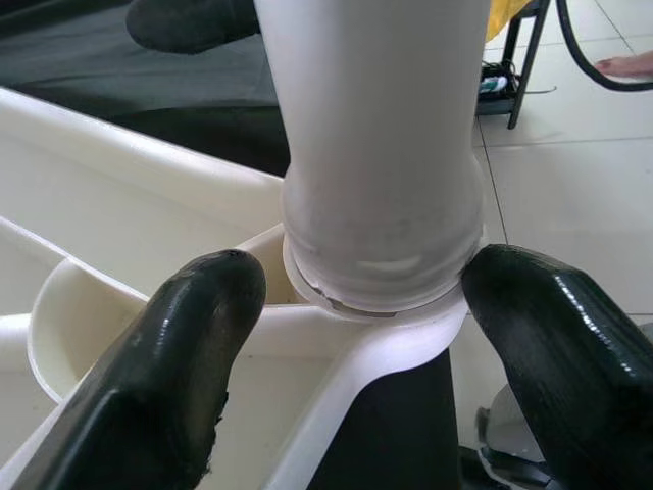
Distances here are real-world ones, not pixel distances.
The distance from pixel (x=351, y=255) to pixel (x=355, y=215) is 1.0 cm.
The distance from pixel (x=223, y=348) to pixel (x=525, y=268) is 5.6 cm.
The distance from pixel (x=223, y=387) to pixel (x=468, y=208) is 5.9 cm.
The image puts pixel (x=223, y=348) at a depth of 7.5 cm.
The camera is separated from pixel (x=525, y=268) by 7.5 cm.
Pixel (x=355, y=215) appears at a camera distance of 8.0 cm.
